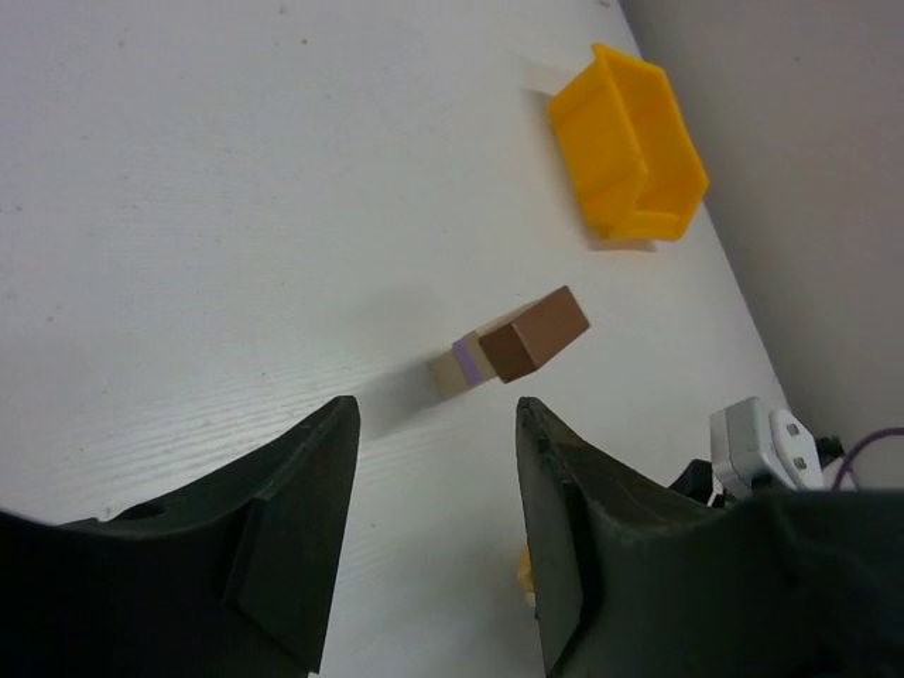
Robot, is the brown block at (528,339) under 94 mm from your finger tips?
No
